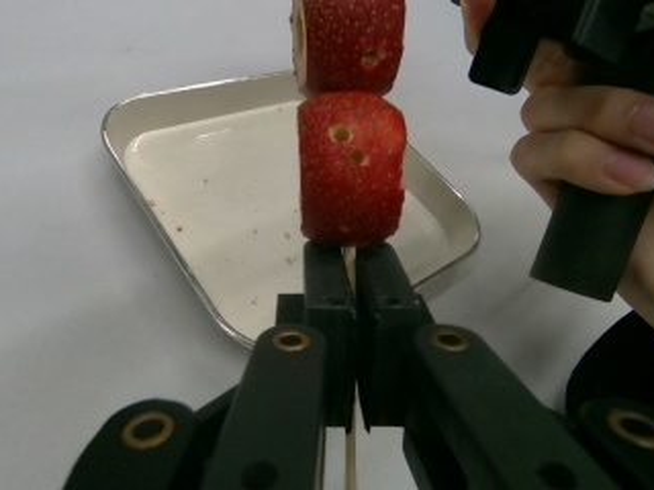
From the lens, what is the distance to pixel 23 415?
0.13 metres

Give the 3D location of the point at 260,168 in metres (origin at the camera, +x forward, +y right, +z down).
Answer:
(0.229, -0.035, -0.040)

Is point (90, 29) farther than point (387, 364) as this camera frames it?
Yes

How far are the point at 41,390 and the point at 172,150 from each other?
4.95 inches

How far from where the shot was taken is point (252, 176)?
22.4 centimetres

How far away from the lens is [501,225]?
0.878ft

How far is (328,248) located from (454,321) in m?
0.13

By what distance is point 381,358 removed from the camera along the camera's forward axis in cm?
7.6

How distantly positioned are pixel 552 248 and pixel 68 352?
0.533 feet

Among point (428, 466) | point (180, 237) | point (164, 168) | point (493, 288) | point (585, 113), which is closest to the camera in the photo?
point (428, 466)

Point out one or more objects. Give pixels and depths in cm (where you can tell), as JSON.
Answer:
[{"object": "shallow metal tray", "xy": [191, 174], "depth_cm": 21.2}, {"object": "thin wooden skewer", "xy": [350, 464]}]

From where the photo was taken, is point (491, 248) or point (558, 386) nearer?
point (558, 386)

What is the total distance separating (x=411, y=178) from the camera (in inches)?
10.04

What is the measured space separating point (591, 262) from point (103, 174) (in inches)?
7.70

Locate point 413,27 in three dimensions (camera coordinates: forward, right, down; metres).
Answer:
(0.411, 0.079, -0.200)

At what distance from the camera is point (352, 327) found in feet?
0.26

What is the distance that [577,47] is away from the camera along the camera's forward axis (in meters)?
0.11

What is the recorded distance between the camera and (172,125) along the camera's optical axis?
0.748 feet
